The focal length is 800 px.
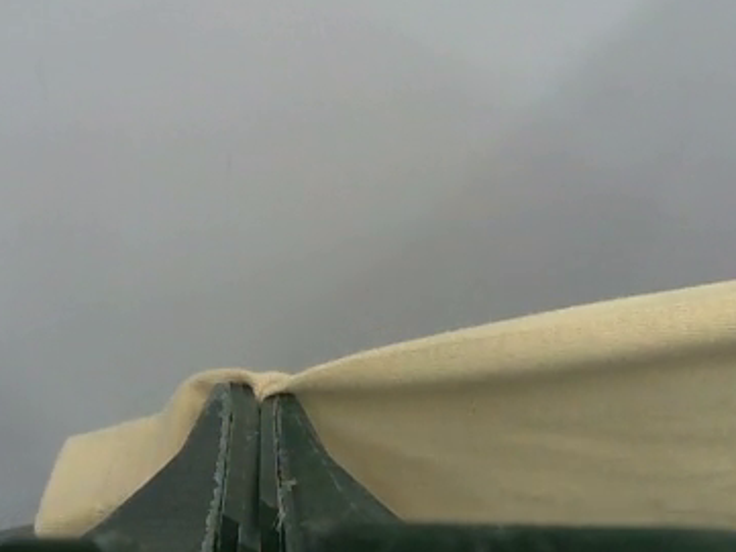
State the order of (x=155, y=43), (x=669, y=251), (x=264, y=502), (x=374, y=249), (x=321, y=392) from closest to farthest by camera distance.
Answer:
(x=264, y=502) → (x=321, y=392) → (x=155, y=43) → (x=374, y=249) → (x=669, y=251)

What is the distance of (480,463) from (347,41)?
1.591 feet

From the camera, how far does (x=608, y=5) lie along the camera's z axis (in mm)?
650

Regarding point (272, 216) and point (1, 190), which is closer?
point (1, 190)

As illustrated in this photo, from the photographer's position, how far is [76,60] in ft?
1.793

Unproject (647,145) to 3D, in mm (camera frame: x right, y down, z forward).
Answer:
(242, -114, 737)

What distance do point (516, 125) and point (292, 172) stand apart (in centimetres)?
19.1

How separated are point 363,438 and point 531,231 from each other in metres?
0.621

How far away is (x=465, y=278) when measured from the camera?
0.764 metres

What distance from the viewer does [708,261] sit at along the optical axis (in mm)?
846

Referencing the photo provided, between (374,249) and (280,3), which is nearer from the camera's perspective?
(280,3)

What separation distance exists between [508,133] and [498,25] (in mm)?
93

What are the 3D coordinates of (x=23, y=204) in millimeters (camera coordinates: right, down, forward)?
(-264, -55, 591)

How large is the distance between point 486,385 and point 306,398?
34 millimetres

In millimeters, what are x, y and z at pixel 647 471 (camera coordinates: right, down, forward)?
(57, 41, 172)

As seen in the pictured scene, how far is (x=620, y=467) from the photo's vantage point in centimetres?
17.0

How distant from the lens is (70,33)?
21.13 inches

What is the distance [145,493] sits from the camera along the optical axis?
0.290ft

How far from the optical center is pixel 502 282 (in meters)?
0.779

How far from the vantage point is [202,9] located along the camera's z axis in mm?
555

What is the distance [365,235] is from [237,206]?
0.390ft

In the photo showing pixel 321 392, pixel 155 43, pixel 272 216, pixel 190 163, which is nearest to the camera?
pixel 321 392

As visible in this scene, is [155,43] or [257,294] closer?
[155,43]
